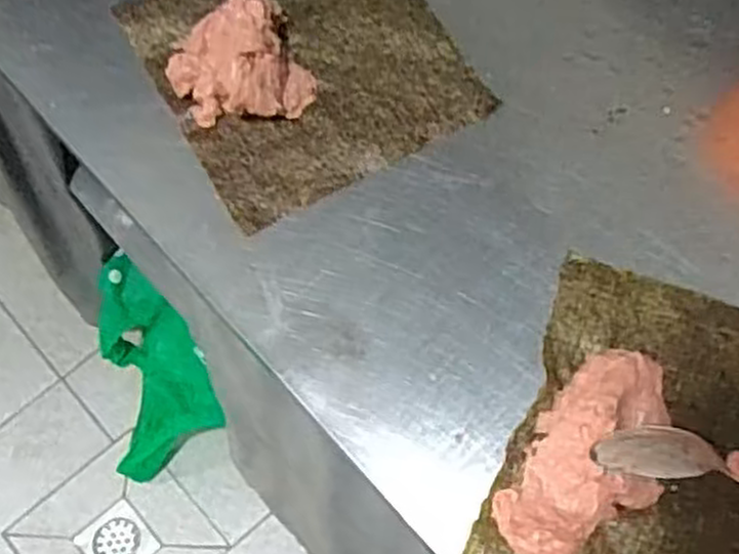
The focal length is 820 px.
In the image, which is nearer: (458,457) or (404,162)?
(458,457)

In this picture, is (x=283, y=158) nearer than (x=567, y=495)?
No

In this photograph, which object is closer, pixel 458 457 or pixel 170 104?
pixel 458 457

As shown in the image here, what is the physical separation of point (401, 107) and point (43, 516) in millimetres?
1012

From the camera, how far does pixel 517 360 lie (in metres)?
0.473

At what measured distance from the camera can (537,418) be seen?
453 mm

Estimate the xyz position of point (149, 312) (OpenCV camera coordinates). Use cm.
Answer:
(-31.2, 5.2, 116.2)

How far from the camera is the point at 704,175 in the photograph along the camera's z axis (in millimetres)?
526

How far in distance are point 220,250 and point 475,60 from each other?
21.3 centimetres

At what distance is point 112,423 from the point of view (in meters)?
1.283

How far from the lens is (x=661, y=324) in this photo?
1.575 feet

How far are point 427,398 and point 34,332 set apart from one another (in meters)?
1.046

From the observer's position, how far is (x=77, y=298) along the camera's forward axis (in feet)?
3.813

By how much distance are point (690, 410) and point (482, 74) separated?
0.834 feet

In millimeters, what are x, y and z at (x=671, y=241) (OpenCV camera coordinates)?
(185, -21, 507)

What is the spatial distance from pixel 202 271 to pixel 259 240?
0.133 ft

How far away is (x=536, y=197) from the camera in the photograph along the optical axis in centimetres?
51.3

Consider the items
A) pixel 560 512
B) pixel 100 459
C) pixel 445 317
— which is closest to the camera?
pixel 560 512

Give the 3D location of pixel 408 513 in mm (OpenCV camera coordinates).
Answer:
(22, 131, 444)

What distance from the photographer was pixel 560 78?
55.4 cm

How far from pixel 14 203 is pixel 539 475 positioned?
0.832 m

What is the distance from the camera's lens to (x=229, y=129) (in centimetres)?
53.4

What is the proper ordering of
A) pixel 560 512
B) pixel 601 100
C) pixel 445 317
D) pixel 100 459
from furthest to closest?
pixel 100 459 > pixel 601 100 > pixel 445 317 > pixel 560 512
